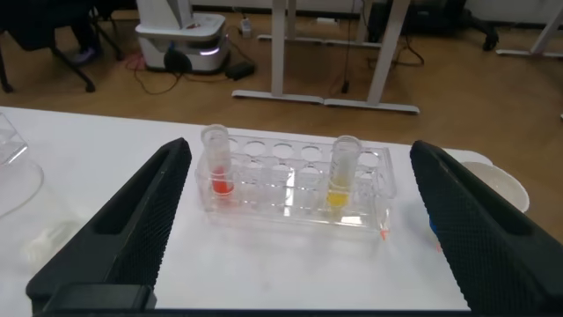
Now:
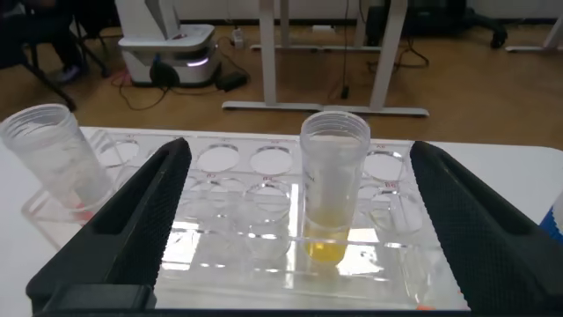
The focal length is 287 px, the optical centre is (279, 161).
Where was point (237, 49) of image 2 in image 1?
[245, 38]
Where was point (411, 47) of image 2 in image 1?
[408, 46]
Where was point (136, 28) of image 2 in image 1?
[154, 17]
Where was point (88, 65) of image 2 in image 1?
[102, 47]
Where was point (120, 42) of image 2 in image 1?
[137, 29]
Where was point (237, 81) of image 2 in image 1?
[245, 71]
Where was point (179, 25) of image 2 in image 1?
[192, 13]
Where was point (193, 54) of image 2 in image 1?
[206, 43]
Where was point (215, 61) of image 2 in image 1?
[224, 50]
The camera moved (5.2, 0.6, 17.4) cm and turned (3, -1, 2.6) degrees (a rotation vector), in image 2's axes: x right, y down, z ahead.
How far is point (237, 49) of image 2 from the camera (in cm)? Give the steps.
Match in image 1: (245, 38)
Lens distortion: small
Without the rotation = (245, 38) rotated by (-3, 1, -2.6) degrees = (246, 57)
Disparity in x = 246 - 237 = 9 px, too small to triangulate
Estimated depth ~ 243.0 cm
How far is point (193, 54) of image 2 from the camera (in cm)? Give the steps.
Match in image 1: (206, 43)
Lens distortion: small
Without the rotation = (206, 43) rotated by (-3, 1, -2.6) degrees = (208, 64)
Disparity in x = 208 - 193 = 15 px
Pixels from centre = 208 - 279 = -71 px
Depth = (focal length * move right - pixels from centre * move ahead) / disparity = (287 * 5.2 - (-71) * 17.4) / 15 = (1492.4 - (-1235.4)) / 15 = 2727.8 / 15 = 181.9 cm
